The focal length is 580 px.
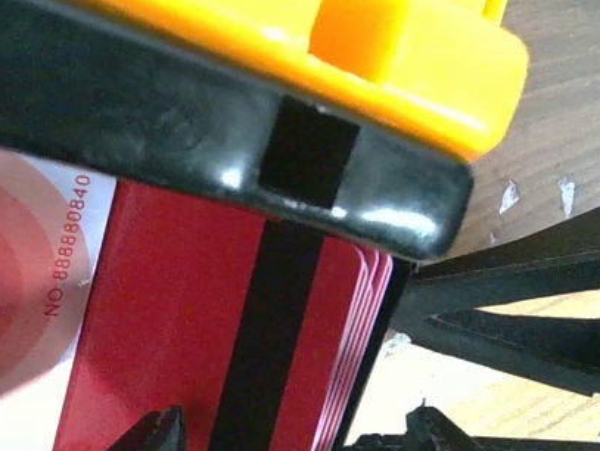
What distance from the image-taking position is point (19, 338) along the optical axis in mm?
102

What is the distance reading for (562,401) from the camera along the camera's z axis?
200 millimetres

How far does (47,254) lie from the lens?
0.10m

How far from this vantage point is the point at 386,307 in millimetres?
99

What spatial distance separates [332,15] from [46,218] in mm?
74

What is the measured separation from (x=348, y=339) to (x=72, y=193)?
5.5 cm

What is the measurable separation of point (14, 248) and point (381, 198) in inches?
2.98

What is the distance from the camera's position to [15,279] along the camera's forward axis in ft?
0.33

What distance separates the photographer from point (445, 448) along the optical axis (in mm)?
76

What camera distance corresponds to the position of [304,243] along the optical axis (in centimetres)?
8.4

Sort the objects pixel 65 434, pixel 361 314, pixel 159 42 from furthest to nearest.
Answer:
1. pixel 65 434
2. pixel 361 314
3. pixel 159 42

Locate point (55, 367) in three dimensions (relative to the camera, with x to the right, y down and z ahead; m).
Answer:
(-0.046, 0.027, 0.107)

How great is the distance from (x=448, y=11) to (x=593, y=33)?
146 millimetres

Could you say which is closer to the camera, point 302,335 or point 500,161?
point 302,335

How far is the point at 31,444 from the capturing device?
0.11 metres

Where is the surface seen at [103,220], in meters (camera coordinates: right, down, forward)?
(-0.036, -0.001, 0.105)

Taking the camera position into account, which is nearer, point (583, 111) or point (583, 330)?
point (583, 330)

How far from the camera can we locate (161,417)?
9.0 centimetres

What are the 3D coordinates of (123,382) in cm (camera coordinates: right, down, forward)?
(-3.2, 2.8, 10.3)

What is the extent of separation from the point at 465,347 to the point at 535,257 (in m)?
0.03

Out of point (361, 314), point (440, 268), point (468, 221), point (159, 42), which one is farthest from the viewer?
point (468, 221)

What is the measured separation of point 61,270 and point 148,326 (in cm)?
1.9
